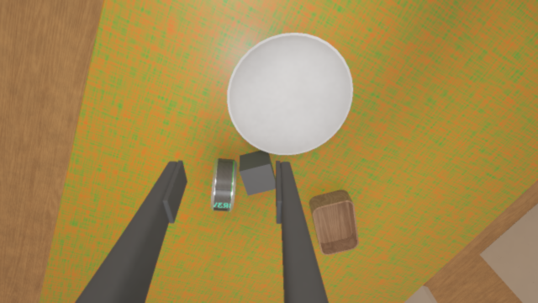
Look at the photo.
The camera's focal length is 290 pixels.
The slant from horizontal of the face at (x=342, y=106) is 58°.
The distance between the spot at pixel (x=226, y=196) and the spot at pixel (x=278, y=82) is 18.8 cm.
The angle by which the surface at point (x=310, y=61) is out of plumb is 61°.
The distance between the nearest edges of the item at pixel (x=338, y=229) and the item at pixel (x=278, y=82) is 12.6 cm.
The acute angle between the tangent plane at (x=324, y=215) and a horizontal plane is 0°.
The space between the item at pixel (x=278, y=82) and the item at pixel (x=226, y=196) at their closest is 4.1 cm.
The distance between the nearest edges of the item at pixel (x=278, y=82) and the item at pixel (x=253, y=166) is 1.3 cm.
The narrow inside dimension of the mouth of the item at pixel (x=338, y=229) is 7.2 cm.
